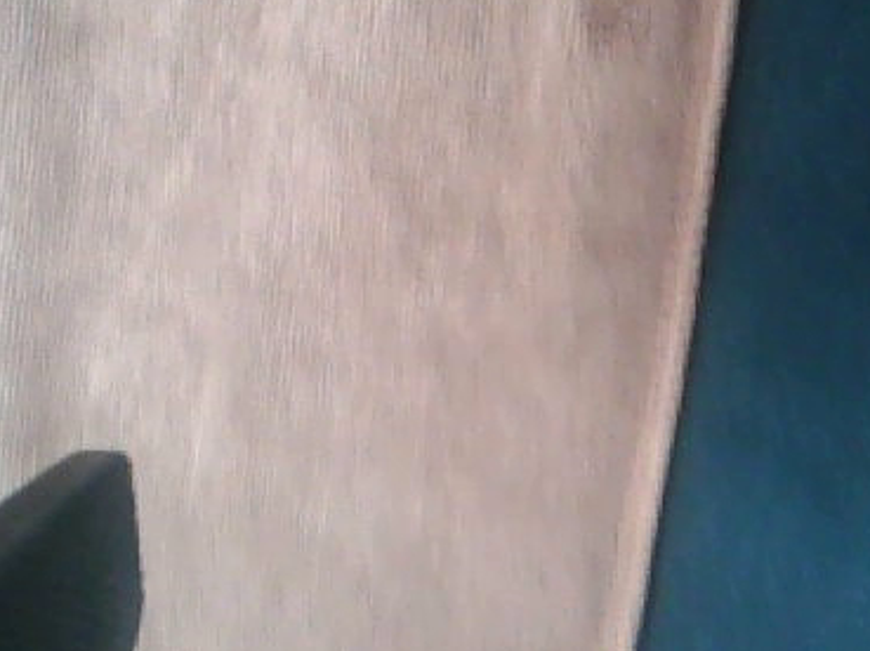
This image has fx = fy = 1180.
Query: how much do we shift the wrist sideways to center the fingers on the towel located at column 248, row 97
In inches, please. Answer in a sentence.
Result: The left/right gap between the gripper fingers and the towel located at column 248, row 97 measures 1.9 inches to the left.
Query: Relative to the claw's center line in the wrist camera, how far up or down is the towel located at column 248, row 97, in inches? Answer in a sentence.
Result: In the eye-in-hand camera, the up/down gap between the gripper's aim and the towel located at column 248, row 97 is 0.7 inches up.
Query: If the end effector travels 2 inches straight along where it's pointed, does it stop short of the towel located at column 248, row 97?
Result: Yes
